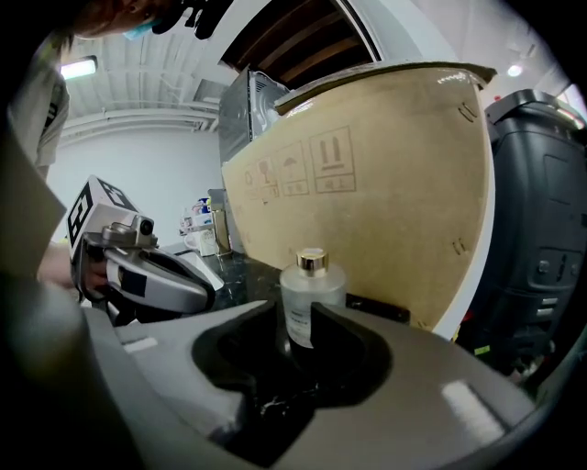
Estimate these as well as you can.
Q1. please estimate depth for the bottle at (x=310, y=298)
I need it in inches. Use a full sentence.
A1. The distance between the lens and the bottle at (x=310, y=298) is 4.2 in.

Q2. Is pixel (x=405, y=281) more distant from the camera than 2 in?
A2. yes

Q3. Is the gap between the camera and pixel (x=252, y=191) smaller than 22 in?
A3. yes

Q4. How far does pixel (x=356, y=305) lie from the point of view of this shot in inches? Use a full sentence.
A4. From the viewpoint of this photo, pixel (x=356, y=305) is 7.0 in away.

Q5. what depth is pixel (x=279, y=347) at
I need it in inches. Use a full sentence.
A5. The photo places pixel (x=279, y=347) at a depth of 4.9 in.

Q6. Is pixel (x=335, y=262) or pixel (x=304, y=119) the nearer one? Use a full sentence.
A6. Between pixel (x=304, y=119) and pixel (x=335, y=262), the nearer to the camera turns out to be pixel (x=304, y=119).

Q7. Could you estimate how far pixel (x=189, y=267) is from the camera in inches? Use a full sentence.
A7. The camera is separated from pixel (x=189, y=267) by 5.0 in.

